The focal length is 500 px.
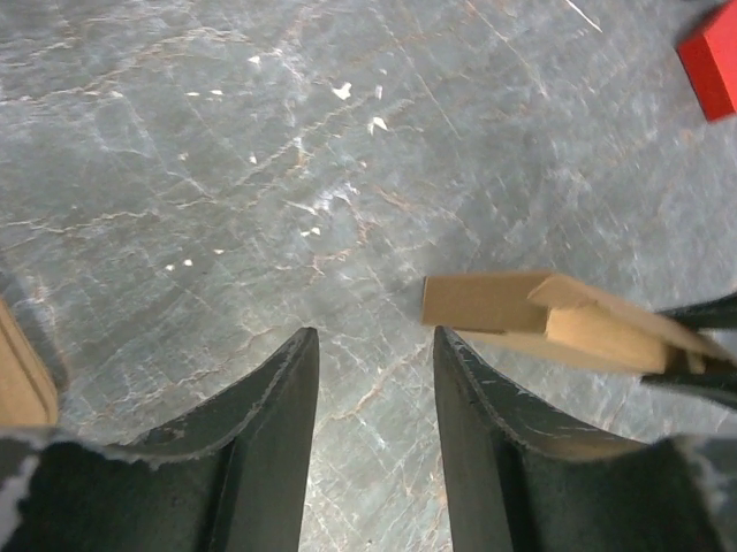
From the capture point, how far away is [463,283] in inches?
9.54

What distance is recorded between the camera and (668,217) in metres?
0.405

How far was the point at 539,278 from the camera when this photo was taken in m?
0.208

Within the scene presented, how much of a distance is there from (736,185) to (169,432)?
1.894 ft

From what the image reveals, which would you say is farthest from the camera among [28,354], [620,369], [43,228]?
[620,369]

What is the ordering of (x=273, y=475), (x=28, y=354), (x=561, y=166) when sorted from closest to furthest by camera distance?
(x=273, y=475) → (x=28, y=354) → (x=561, y=166)

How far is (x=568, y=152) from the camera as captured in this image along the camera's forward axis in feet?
1.132

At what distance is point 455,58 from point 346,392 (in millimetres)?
207

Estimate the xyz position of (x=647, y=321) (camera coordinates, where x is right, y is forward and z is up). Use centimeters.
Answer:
(12.7, 22.1, -2.1)

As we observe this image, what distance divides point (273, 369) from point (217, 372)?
108 mm

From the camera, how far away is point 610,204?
0.365 metres

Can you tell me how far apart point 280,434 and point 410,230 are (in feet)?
0.624

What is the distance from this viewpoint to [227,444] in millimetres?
68

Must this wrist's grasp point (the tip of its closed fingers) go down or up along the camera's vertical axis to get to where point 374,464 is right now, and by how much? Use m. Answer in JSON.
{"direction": "down", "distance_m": 0.072}

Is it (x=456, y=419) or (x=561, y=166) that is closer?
(x=456, y=419)

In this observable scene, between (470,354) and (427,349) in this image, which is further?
(427,349)

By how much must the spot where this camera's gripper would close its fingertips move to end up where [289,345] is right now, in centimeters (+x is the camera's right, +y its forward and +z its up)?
(-2.2, -2.2, 0.1)

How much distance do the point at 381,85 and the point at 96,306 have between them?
0.177 metres

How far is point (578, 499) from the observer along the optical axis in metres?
0.046

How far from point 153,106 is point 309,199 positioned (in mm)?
76

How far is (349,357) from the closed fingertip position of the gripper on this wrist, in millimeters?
93

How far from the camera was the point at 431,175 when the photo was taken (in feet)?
0.913

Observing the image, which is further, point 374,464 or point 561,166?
point 561,166

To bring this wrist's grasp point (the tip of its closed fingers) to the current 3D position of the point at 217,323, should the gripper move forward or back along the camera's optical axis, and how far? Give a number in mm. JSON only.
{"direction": "forward", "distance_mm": 60}

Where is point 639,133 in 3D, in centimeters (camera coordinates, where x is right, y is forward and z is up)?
(22.0, 39.6, 11.5)

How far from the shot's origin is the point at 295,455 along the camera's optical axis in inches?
3.96

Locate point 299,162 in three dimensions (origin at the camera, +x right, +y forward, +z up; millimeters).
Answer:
(-32, 237, 54)
